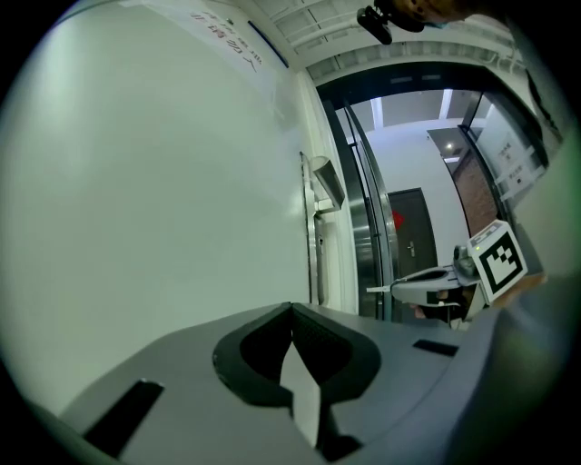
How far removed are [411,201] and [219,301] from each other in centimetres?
394.3

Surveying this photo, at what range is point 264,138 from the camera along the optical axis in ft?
0.563

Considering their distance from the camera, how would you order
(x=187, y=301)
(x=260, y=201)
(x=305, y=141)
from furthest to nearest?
(x=305, y=141), (x=260, y=201), (x=187, y=301)

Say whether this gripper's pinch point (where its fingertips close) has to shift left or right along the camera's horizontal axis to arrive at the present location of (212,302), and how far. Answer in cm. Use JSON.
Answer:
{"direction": "left", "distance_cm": 6.4}

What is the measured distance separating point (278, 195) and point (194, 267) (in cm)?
13.4

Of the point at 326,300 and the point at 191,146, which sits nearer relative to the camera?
the point at 191,146

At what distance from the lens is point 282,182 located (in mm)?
196

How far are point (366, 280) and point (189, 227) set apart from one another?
59.9cm

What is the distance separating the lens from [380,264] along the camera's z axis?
0.518 metres

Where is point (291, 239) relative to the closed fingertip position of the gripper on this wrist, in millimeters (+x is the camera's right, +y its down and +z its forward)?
(-5, -45, 83)

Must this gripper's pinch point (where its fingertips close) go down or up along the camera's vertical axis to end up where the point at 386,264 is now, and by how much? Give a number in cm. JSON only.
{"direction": "down", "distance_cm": 8.0}

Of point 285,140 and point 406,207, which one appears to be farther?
point 406,207

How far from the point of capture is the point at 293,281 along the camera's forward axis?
18.0cm

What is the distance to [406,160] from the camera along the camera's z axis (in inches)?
107.49

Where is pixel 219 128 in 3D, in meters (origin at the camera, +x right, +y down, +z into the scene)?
(-0.070, -0.104, 0.107)

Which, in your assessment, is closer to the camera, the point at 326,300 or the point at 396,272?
the point at 326,300

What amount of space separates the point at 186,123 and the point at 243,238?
0.113 metres

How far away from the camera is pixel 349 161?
63.6 cm

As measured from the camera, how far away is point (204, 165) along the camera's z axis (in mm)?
94

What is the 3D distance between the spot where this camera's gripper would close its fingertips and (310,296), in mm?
115

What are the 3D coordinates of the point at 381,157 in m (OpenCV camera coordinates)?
(2.506, -2.078, 3.053)

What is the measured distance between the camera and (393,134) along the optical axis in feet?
9.669

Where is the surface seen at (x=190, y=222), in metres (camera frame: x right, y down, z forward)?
(-0.068, -0.007, 0.081)

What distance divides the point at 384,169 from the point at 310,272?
13.398 feet

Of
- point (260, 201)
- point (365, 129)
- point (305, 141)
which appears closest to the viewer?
point (260, 201)

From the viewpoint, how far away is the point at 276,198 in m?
0.176

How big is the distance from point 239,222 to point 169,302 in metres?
0.083
